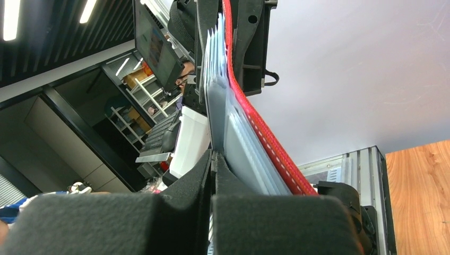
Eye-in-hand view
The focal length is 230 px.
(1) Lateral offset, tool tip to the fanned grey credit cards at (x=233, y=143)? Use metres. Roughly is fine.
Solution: right by 0.01 m
